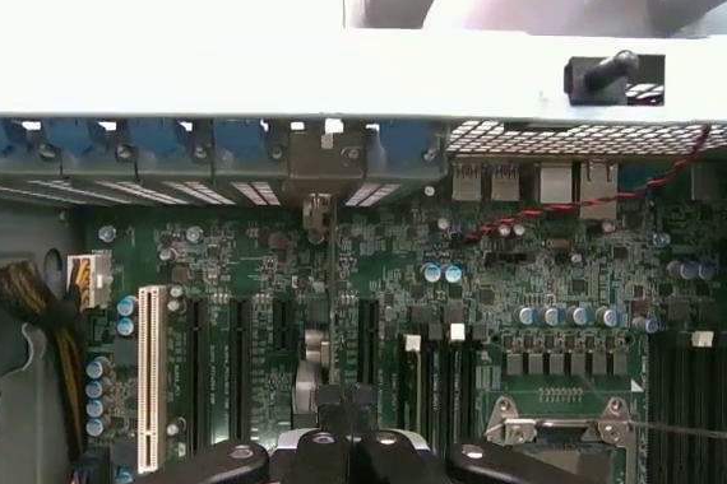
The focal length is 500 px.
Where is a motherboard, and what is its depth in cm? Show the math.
Pixel: (504, 335)
Endpoints: (88, 328), (650, 344)
Size in pixels = √((650 − 88)² + (344 − 328)²) = 562 px
Actual size ≈ 27.4 cm
Distance = focal length × actual size / size in pixels = 500 × 27.4 / 562 = 24.4 cm
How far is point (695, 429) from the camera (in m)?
0.241
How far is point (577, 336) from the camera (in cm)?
24.4
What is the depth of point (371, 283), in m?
0.243
